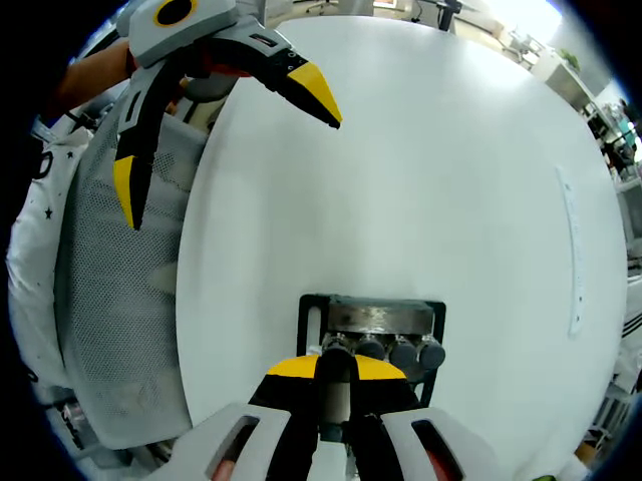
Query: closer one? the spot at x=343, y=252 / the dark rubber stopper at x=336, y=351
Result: dark rubber stopper at x=336, y=351
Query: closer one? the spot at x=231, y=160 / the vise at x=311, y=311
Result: vise at x=311, y=311
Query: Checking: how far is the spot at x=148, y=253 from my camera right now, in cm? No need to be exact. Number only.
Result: 19
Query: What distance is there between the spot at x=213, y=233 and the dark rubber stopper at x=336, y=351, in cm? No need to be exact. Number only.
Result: 18
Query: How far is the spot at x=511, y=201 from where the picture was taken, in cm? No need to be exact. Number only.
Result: 19
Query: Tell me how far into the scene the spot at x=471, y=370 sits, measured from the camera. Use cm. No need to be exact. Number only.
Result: 17
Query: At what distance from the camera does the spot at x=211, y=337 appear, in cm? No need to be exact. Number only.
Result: 19
